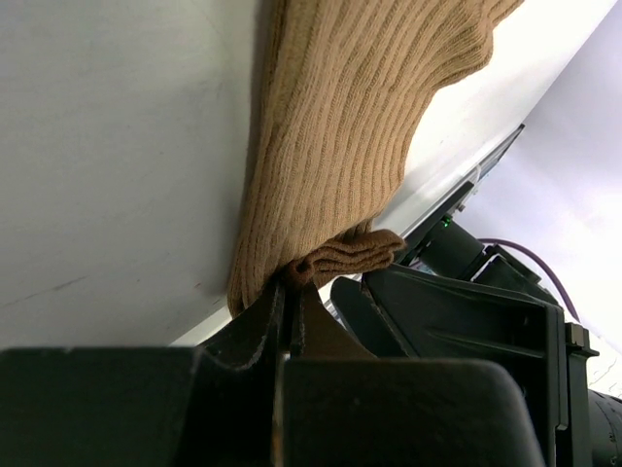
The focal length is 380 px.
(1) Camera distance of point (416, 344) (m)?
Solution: 0.155
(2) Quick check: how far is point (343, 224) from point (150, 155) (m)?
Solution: 0.085
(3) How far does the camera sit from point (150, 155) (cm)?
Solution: 6.4
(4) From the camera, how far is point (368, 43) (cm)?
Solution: 9.1
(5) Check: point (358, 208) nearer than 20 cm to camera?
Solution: Yep
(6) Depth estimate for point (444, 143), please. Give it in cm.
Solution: 23.8
